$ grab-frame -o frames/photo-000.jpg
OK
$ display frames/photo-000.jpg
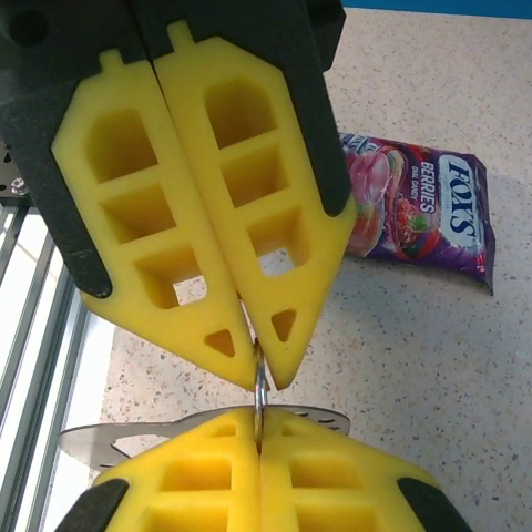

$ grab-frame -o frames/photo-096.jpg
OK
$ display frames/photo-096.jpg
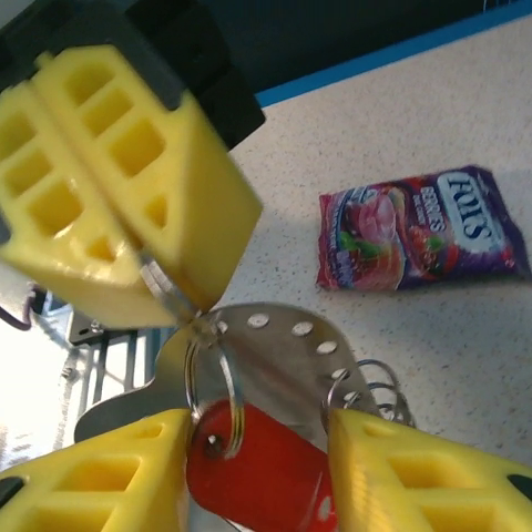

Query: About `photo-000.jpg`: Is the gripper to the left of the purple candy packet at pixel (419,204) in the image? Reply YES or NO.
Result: YES.
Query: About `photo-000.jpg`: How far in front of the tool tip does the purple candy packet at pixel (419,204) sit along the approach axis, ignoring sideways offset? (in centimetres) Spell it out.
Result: Twenty-five centimetres.
